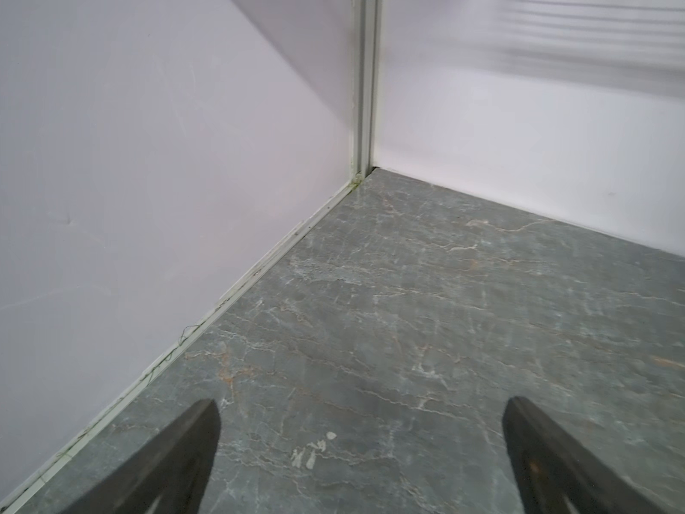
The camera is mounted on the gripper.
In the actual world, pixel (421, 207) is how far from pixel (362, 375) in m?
about 0.279 meters
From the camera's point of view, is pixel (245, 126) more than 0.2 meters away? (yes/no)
yes
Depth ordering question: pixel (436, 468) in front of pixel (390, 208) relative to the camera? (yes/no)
yes
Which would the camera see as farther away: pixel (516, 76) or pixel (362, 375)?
pixel (516, 76)
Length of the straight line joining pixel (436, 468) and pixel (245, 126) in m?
about 0.358 meters
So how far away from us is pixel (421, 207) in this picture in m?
about 0.456 meters
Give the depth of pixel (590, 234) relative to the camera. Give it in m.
about 0.400 meters
